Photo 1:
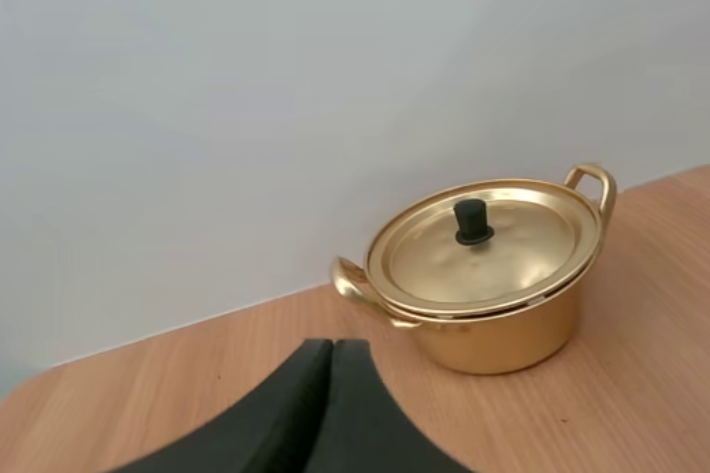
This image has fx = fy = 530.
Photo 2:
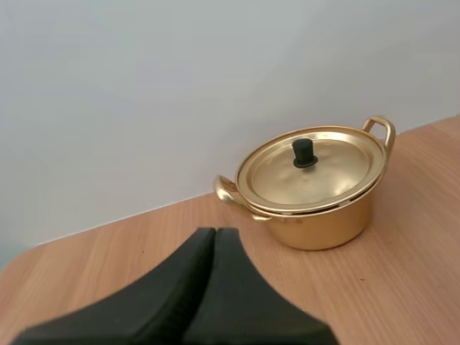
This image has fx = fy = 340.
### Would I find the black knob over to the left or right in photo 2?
Right

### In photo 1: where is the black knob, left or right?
Right

